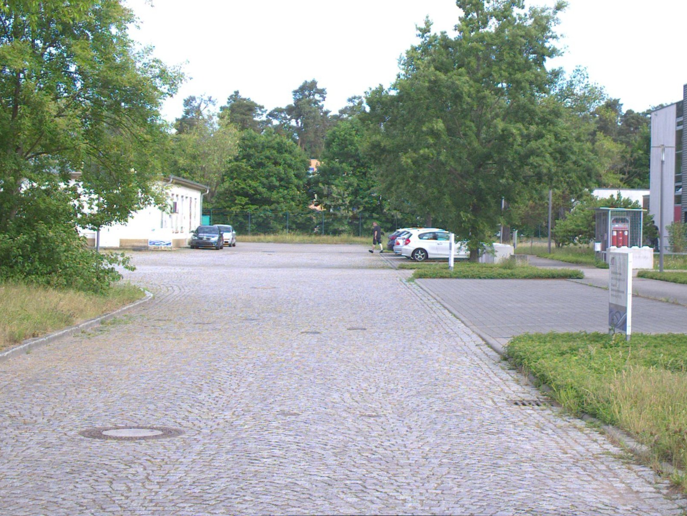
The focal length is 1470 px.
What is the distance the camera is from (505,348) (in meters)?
20.3

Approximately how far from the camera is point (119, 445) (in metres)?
10.7

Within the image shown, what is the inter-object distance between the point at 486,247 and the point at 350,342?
35749mm

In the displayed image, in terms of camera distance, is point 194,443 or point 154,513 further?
point 194,443

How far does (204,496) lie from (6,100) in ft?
67.3

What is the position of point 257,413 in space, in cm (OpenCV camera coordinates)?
(-74, 132, 1269)

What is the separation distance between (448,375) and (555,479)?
6.85 meters

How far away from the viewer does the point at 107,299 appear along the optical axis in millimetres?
26194

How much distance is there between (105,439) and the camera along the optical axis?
1103cm

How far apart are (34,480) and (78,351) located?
31.1 feet

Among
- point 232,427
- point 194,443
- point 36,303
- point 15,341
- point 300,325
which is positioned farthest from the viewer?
point 300,325

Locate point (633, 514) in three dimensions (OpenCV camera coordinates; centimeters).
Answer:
(161, 142, 816)

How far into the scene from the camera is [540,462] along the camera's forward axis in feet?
33.2

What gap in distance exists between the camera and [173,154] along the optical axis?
90.2ft

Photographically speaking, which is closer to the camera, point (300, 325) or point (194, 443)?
point (194, 443)

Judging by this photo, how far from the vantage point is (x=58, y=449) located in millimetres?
10561

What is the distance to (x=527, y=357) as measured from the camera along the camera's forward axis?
17753 millimetres

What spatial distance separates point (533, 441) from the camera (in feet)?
36.8

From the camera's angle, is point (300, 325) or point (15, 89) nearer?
point (300, 325)

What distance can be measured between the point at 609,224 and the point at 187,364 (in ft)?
146

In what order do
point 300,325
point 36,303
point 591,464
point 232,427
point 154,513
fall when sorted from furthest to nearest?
point 300,325
point 36,303
point 232,427
point 591,464
point 154,513

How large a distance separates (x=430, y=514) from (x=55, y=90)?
64.7ft

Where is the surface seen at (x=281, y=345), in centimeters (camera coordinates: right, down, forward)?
(-84, 116, 1979)
